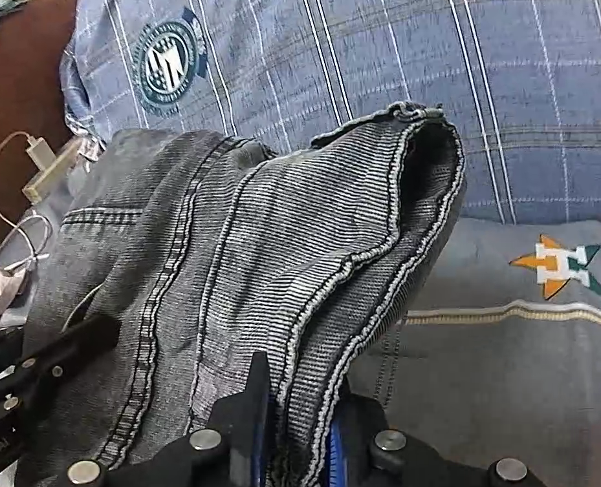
Measured from the camera, the surface at x=433, y=100 is 373 mm away.
The z-distance from the camera to the surface at x=506, y=210 is 394 mm.
The camera depth at the surface at x=284, y=317 is 111 mm.
